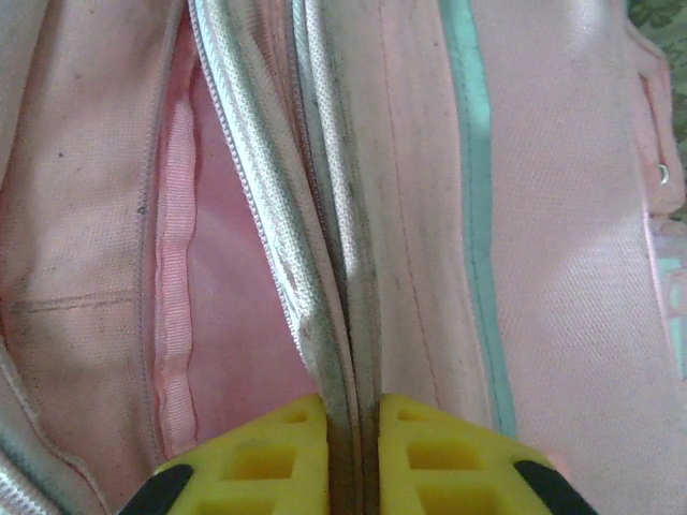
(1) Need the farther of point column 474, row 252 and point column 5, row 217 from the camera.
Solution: Point column 474, row 252
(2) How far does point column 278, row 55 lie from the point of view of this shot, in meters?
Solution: 0.082m
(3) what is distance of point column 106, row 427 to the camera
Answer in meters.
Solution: 0.100m
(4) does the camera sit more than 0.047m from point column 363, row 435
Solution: Yes
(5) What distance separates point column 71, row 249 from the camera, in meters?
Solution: 0.097m
